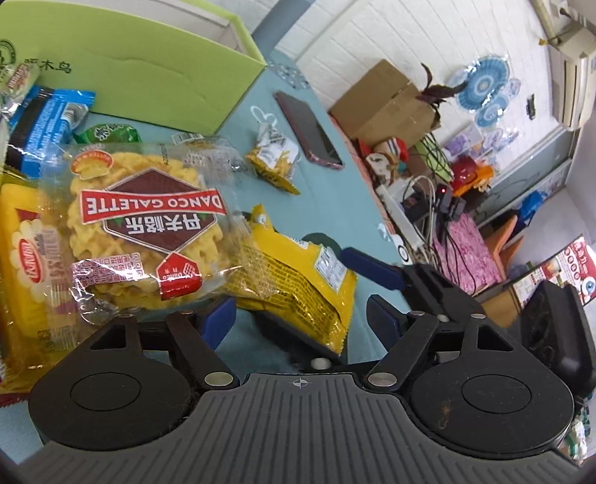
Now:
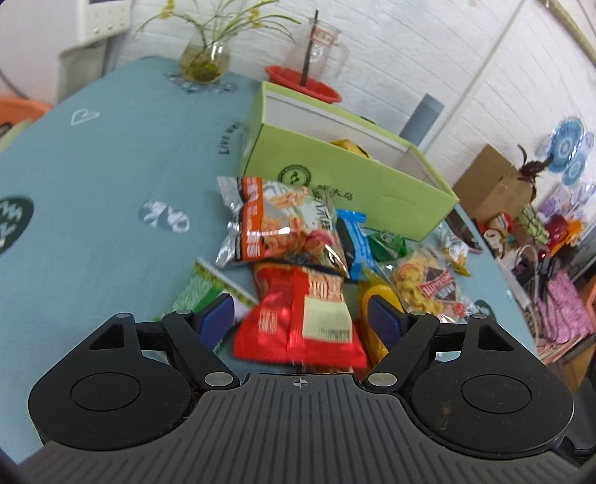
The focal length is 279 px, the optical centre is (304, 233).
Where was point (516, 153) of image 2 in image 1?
[420, 75]
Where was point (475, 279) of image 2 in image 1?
[317, 201]
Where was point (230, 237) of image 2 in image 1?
out of view
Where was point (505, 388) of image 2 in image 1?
on the gripper
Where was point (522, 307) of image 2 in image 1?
[412, 248]
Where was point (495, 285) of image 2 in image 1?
[359, 214]
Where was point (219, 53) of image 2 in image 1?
out of view
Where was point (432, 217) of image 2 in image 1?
[222, 94]
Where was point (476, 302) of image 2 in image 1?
[307, 237]
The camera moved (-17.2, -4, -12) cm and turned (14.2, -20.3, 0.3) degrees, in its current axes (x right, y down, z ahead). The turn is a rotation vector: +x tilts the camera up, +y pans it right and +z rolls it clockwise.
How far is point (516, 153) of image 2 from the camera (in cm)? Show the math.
Same point in image 1: (420, 75)
Lens distortion: too large to triangulate
Estimated depth ~ 84.1 cm
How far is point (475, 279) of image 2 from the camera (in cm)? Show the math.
Same point in image 1: (317, 201)
Lens distortion: too large to triangulate
Estimated depth ~ 41.6 cm
